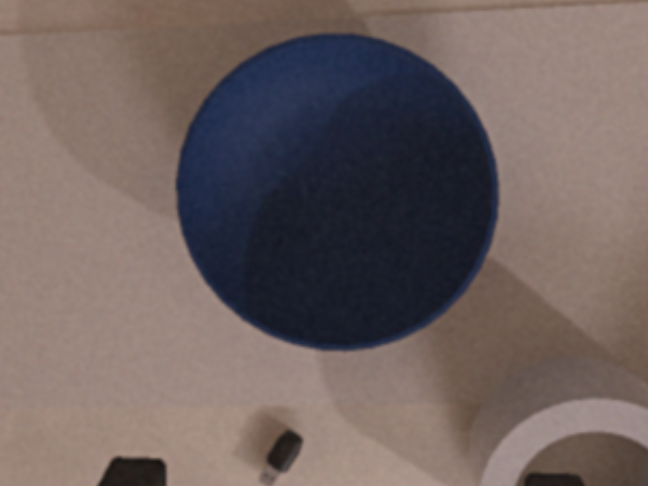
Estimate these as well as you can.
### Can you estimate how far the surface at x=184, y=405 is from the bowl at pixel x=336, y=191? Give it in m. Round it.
0.15 m

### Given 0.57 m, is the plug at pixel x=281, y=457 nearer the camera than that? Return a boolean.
true

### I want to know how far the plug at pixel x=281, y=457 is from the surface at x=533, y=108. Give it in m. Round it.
0.22 m

